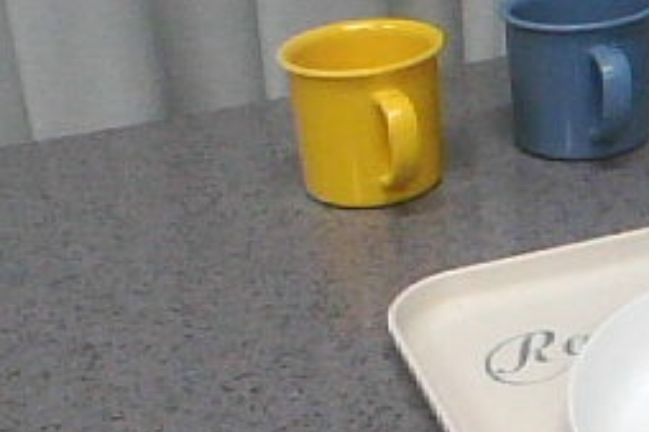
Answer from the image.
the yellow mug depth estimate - 55.6 centimeters.
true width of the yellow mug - 6.8 centimeters.
